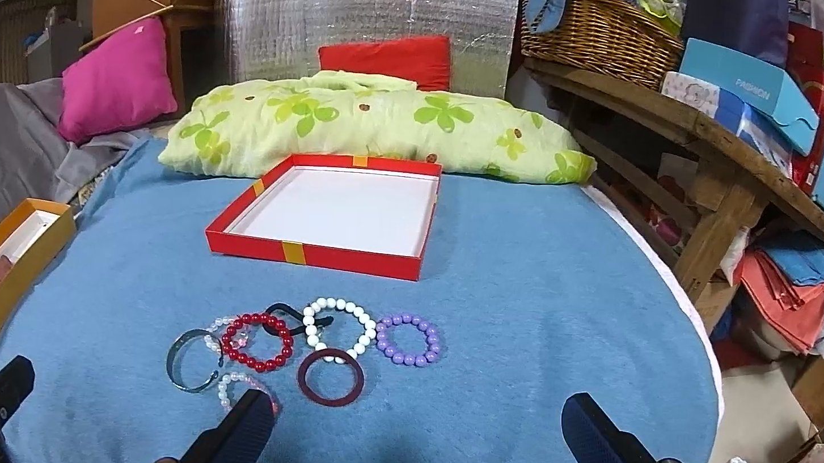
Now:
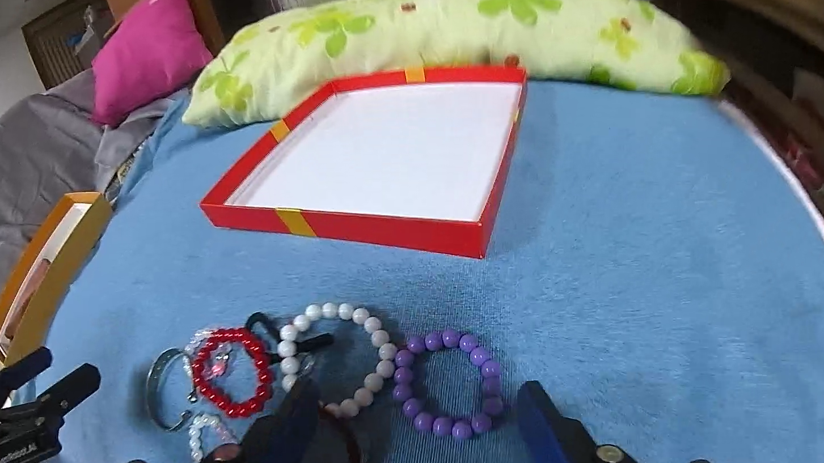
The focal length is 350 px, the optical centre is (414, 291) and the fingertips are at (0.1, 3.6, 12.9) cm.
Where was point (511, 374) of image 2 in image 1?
[442, 334]
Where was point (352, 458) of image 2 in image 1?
[357, 382]
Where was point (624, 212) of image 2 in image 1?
[499, 258]
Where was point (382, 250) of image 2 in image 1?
[351, 274]
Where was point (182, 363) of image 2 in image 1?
[203, 341]
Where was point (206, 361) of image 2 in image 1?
[233, 336]
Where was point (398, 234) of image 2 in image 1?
[366, 263]
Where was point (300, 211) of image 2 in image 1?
[300, 243]
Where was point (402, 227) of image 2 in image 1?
[369, 258]
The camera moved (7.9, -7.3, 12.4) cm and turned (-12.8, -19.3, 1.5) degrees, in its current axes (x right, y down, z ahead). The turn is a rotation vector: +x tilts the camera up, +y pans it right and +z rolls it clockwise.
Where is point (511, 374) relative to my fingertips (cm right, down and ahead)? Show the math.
Same point in image 1: (442, 334)
Lens distortion: small
Without the rotation = (442, 334) rotated by (12.8, 19.3, -1.5) degrees = (569, 253)
Shift in y = 253 - 374 = -121 px
Pixels from centre = 253 - 291 = -38 px
Depth = (focal length * move down - pixels from centre * move ahead) / shift = (350 * (-7.3) - (-38) * 12.4) / (-121) = (-2555 - (-471.2)) / (-121) = -2083.8 / (-121) = 17.2 cm
Right of the camera ~ 5.0 cm
Down from the camera ~ 4.3 cm
Offset = (right, down, depth) - fingertips = (5.0, 4.3, 17.2) - (0.1, 3.6, 12.9) = (4.9, 0.7, 4.3) cm
Between the fingers? no
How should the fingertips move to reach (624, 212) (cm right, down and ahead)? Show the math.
Same point in image 1: (499, 258)
Lens distortion: too large to triangulate
Depth ~ 21.4 cm
Right of the camera ~ 15.0 cm
Down from the camera ~ -5.6 cm
Offset = (right, down, depth) - fingertips = (15.0, -5.6, 21.4) - (0.1, 3.6, 12.9) = (14.9, -9.2, 8.5) cm
Between the fingers? no
